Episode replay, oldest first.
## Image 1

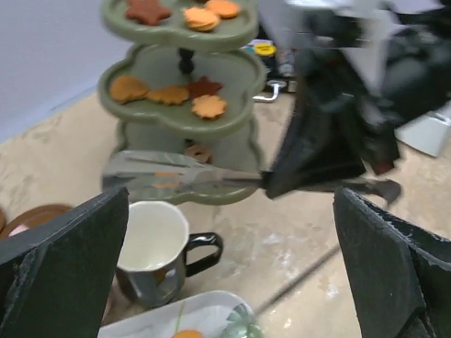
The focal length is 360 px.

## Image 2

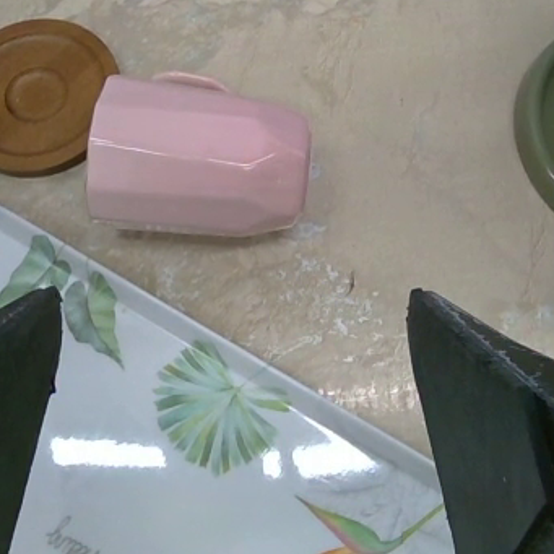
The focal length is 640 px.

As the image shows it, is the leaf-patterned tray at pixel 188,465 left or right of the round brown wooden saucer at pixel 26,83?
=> Right
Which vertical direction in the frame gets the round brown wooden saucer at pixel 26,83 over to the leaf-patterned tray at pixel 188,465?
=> Down
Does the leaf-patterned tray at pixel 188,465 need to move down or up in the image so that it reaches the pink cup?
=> Up
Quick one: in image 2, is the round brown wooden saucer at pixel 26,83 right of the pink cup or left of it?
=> Left
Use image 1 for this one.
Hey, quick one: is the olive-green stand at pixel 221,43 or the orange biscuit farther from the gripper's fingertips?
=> The orange biscuit
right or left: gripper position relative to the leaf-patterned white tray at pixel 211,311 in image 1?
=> Right
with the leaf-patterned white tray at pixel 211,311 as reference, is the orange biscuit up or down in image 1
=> Up
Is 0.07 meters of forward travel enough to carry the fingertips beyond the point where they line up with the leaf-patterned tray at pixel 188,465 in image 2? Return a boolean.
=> True
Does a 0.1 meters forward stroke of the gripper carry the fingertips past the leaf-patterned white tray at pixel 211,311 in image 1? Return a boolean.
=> True
